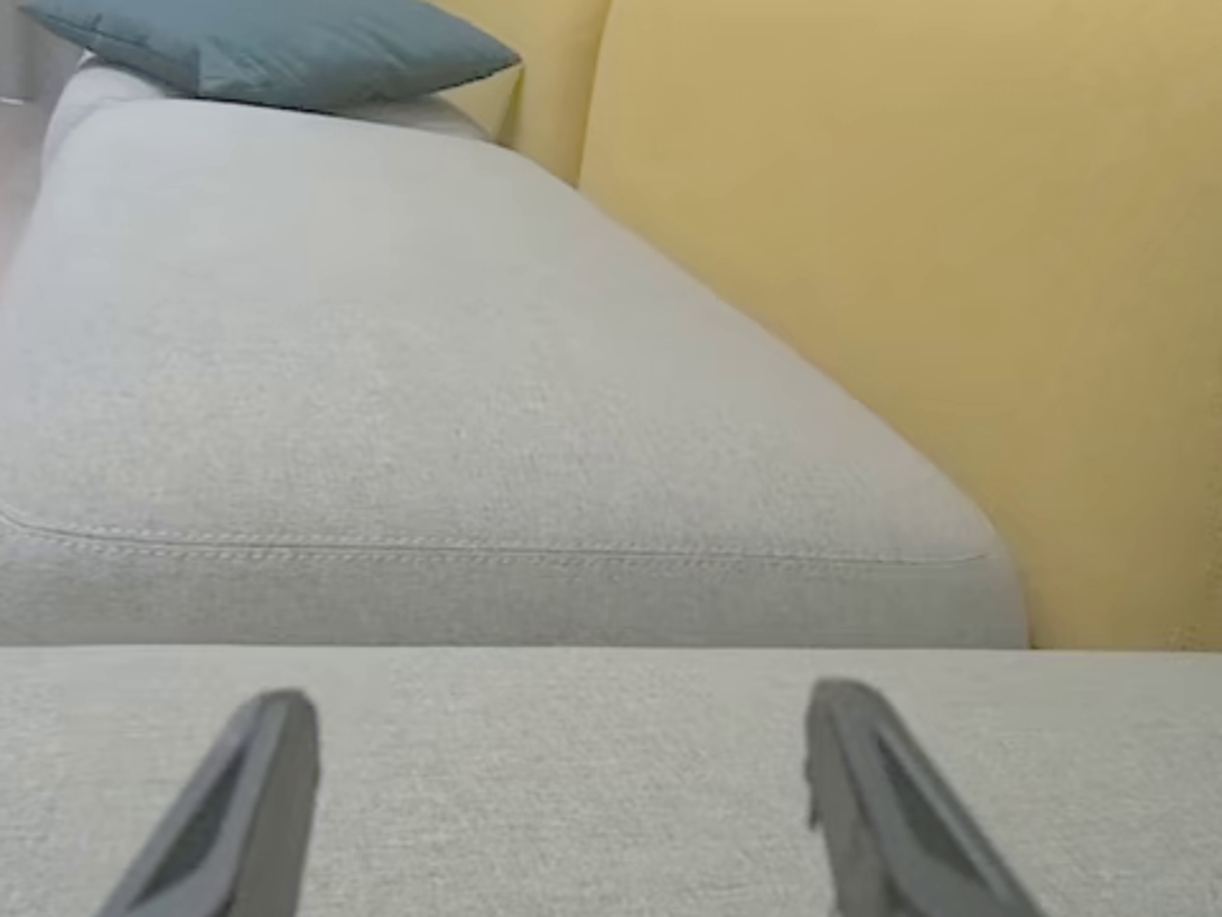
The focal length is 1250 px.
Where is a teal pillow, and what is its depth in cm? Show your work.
Location: (299, 36)
Endpoints: (57, 35), (484, 35)
Apparent span = 484 − 57 = 427 px
Actual span ≈ 55.7 cm
Depth = focal length × actual span / apparent span = 1250 × 55.7 / 427 = 163.1 cm
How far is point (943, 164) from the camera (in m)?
0.821
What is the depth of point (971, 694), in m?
0.423
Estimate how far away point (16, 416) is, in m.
0.585
